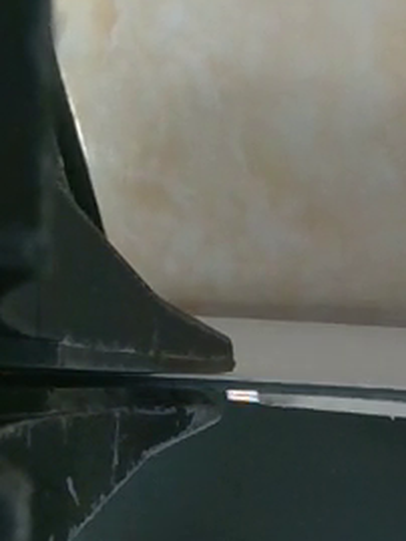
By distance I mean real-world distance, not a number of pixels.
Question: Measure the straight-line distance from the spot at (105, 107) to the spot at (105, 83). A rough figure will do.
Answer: 0.01 meters.

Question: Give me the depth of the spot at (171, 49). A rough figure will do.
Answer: 0.34 meters.

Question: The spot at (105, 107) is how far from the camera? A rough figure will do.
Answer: 0.36 meters.

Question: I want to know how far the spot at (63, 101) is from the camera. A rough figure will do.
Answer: 0.37 meters.

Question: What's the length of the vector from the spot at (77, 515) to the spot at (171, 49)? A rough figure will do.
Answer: 0.28 meters.

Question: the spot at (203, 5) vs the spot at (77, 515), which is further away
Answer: The spot at (203, 5).

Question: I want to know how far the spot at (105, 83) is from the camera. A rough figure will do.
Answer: 0.36 meters.

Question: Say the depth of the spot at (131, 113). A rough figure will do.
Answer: 0.36 meters.

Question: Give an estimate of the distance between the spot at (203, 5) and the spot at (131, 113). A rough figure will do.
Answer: 0.06 meters.

